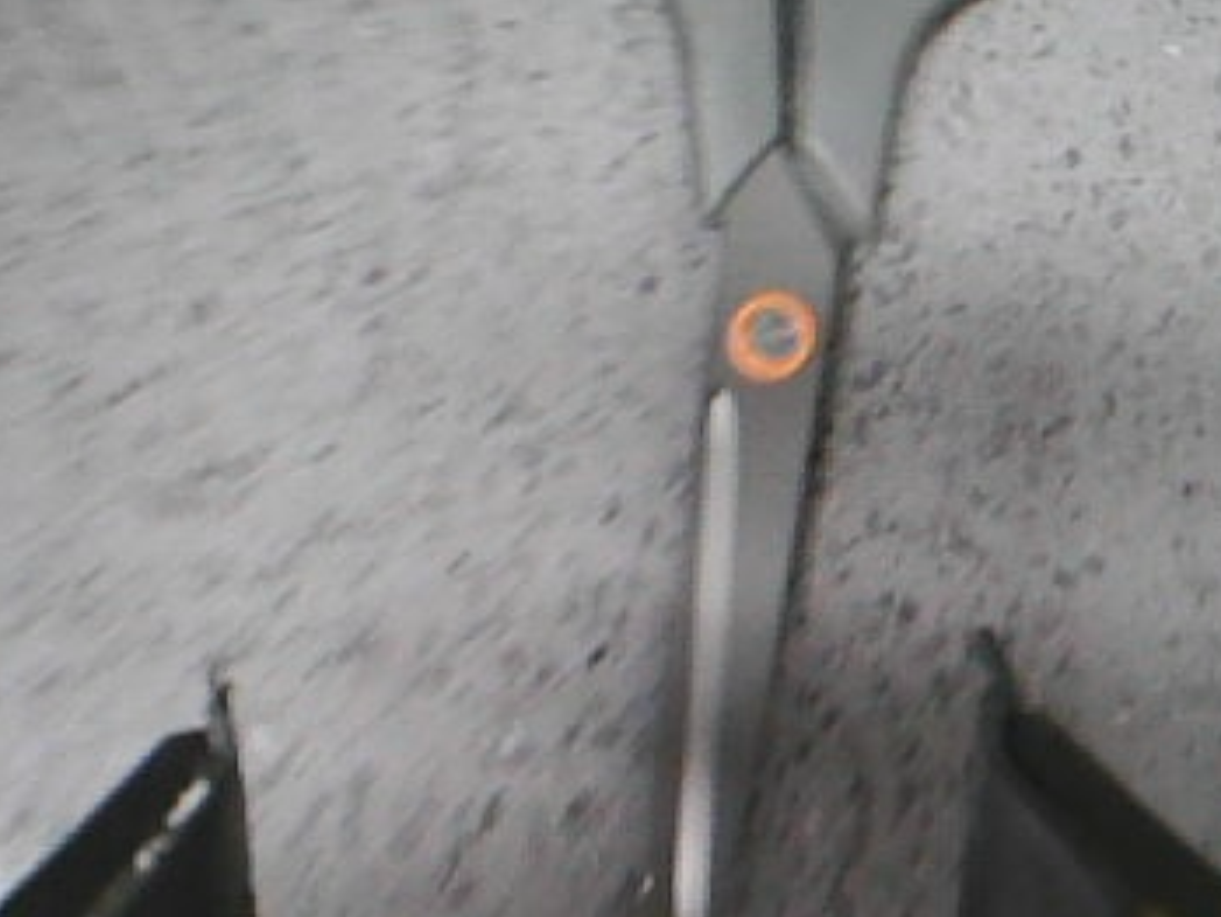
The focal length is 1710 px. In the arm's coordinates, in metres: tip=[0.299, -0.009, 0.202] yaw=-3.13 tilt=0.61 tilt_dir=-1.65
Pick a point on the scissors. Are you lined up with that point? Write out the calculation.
Scissors: pixel (802, 40)
Spot straight below the gripper: (573, 832)
Offset right in the picture ≈ 0.032 m
Offset up in the picture ≈ 0.099 m
Picture right, in the arm's axes = (cos(yaw), sin(yaw)) = (cos(-3.13), sin(-3.13)) = (-1.000, -0.012)
Picture up, in the arm's axes = (-sin(yaw), cos(yaw)) = (0.012, -1.000)
Move = offset right * picture right + offset up * picture up = 0.032 * (-1.000, -0.012) + 0.099 * (0.012, -1.000) = (-0.031, -0.099) m
Goal = tip + move = (0.299, -0.009) + (-0.031, -0.099) = (0.268, -0.108) m
Length of the move = sqrt((-0.031)^2 + (-0.099)^2) = 0.104 m
Lined up (within 0.02 m)? 0.104 >= 0.02, so no
